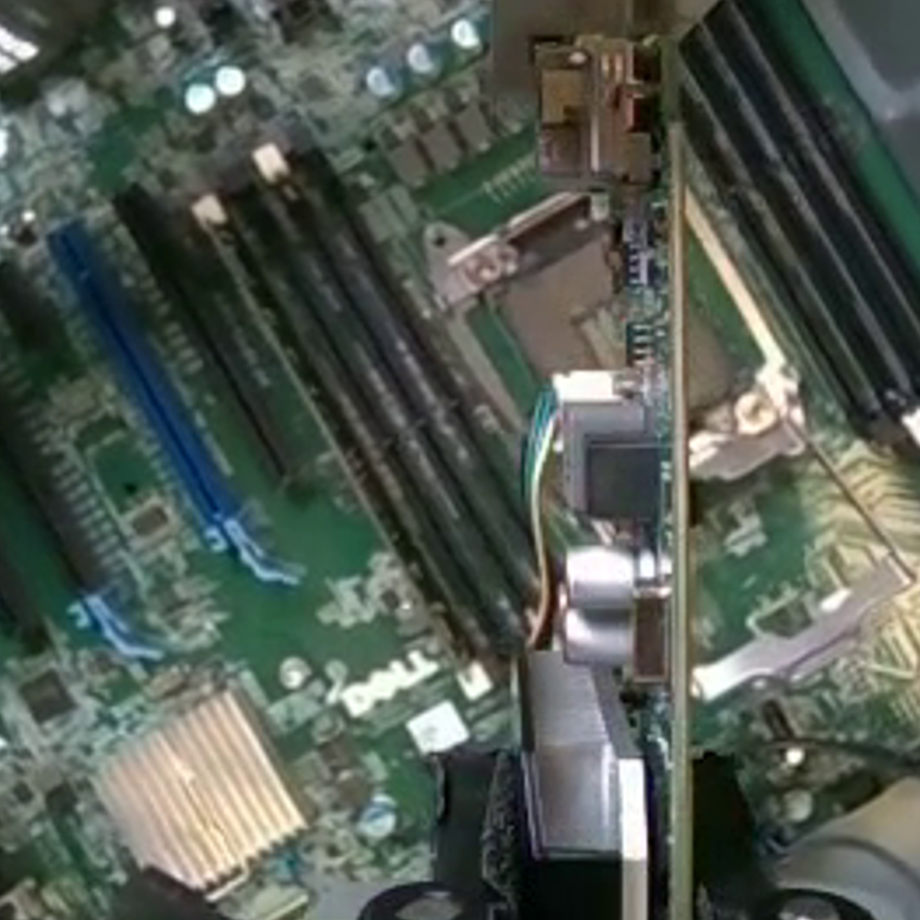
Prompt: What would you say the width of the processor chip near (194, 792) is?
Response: 45 mm

